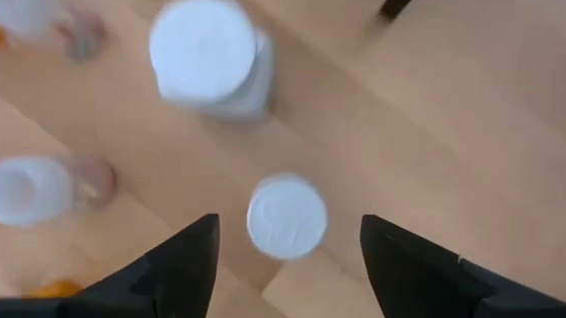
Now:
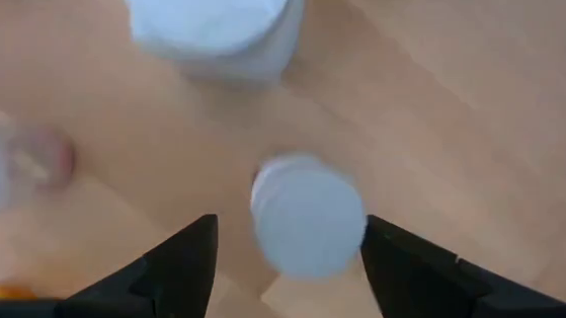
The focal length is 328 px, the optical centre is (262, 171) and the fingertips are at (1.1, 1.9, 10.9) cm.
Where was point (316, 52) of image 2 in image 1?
[299, 94]
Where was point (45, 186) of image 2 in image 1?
[93, 201]
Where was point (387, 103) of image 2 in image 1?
[359, 132]
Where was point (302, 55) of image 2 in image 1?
[287, 96]
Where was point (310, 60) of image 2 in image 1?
[294, 100]
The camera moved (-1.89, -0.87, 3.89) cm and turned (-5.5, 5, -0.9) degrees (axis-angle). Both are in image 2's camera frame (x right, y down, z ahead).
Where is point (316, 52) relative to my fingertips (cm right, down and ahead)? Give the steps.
Match in image 1: (299, 94)
Lens distortion: small
With the camera's turn undone = (299, 94) rotated by (5.5, -5, 0.9) degrees = (272, 61)
Parallax in x = 272 - 316 = -44 px
Pixels from centre = 272 - 262 = 10 px
Depth = (focal length · move right - pixels from centre · move ahead) / parallax = (328 · (-1.89) - 10 · 3.89) / (-44) = (-619.92 - 38.9) / (-44) = -658.82 / (-44) = 15.0 cm
Right of the camera = (x - centre x) · depth / focal length = (316 - 262) · 15.0 / 328 = 2.5 cm
Down from the camera = (y - centre y) · depth / focal length = (52 - 171) · 15.0 / 328 = -5.4 cm
Offset = (right, down, depth) - fingertips = (2.5, -5.4, 15.0) - (1.1, 1.9, 10.9) = (1.4, -7.3, 4.1) cm
Would closing now pinch that exact spot? no
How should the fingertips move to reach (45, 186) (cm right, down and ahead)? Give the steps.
Match in image 1: (93, 201)
Lens distortion: small
With the camera's turn undone = (93, 201) rotated by (5.5, -5, 0.9) degrees = (55, 167)
Parallax in y = 167 - 186 = -19 px
Pixels from centre = 167 - 171 = -4 px
Depth = (focal length · move down - pixels from centre · move ahead) / parallax = (328 · (-0.87) - (-4) · 3.89) / (-19) = (-285.36 - (-15.56)) / (-19) = -269.8 / (-19) = 14.2 cm
Right of the camera = (x - centre x) · depth / focal length = (45 - 262) · 14.2 / 328 = -9.4 cm
Down from the camera = (y - centre y) · depth / focal length = (186 - 171) · 14.2 / 328 = 0.6 cm
Offset = (right, down, depth) - fingertips = (-9.4, 0.6, 14.2) - (1.1, 1.9, 10.9) = (-10.5, -1.3, 3.3) cm
Would closing now pinch that exact spot? no
